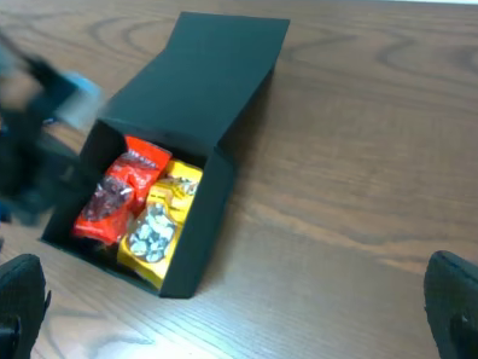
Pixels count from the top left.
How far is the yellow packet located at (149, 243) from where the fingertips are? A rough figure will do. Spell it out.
three hundred ninety-seven millimetres

